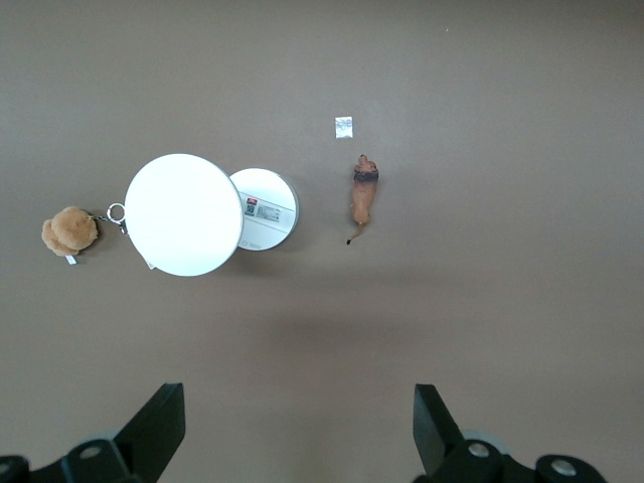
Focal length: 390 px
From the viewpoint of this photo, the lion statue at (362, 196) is 53.3 cm away.
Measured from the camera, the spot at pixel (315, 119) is 56.5 cm away.
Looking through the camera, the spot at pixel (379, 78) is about 55.1 cm away.
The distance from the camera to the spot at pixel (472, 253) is 58.2 cm.
